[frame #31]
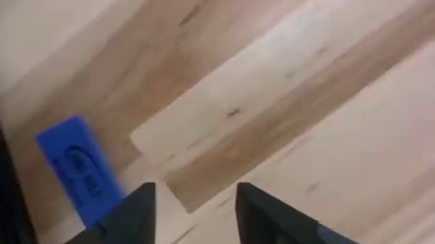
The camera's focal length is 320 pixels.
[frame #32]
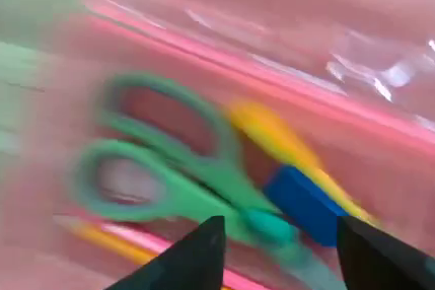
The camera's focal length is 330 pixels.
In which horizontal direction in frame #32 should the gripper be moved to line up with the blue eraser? right
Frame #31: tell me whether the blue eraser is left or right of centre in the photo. left
